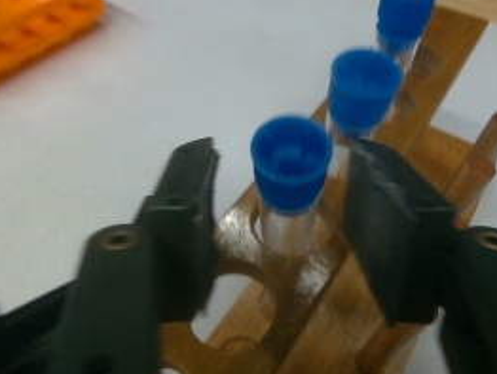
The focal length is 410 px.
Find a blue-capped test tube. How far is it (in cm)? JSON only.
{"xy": [293, 147], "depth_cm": 7.2}
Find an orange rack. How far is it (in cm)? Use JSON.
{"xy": [18, 0], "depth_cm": 27.9}
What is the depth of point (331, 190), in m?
0.10
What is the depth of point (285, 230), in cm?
8.8
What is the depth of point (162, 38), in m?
0.33
